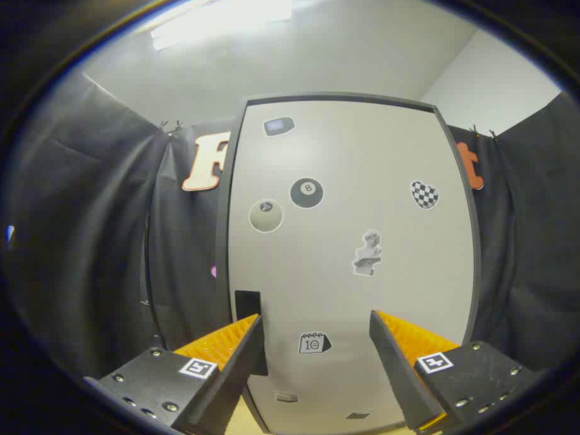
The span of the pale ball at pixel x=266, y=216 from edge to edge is 4.3 centimeters.
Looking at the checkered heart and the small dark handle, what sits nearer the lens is the small dark handle.
